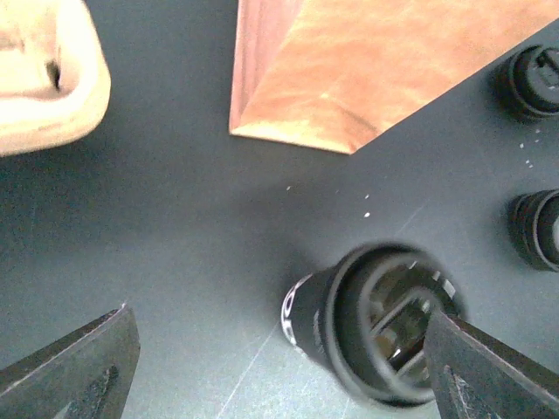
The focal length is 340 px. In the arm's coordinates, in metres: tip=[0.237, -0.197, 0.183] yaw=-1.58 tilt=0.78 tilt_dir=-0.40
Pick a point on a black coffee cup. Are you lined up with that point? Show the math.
Black coffee cup: pixel (355, 316)
Spot straight below the gripper: (201, 313)
Gap right in the picture ≈ 0.059 m
Gap up in the picture ≈ 0.002 m
Picture right, in the arm's axes = (cos(yaw), sin(yaw)) = (cos(-1.58), sin(-1.58)) = (-0.009, -1.000)
Picture up, in the arm's axes = (-sin(yaw), cos(yaw)) = (1.000, -0.009)
Move = gap right · picture right + gap up · picture up = 0.059 · (-0.009, -1.000) + 0.002 · (1.000, -0.009) = (0.001, -0.059) m
New position = tip + move = (0.237, -0.197) + (0.001, -0.059) = (0.238, -0.256) m
Length of the move = √(0.001² + (-0.059)²) = 0.059 m
Lined up (within 0.02 m)? 0.059 ≥ 0.02, so no
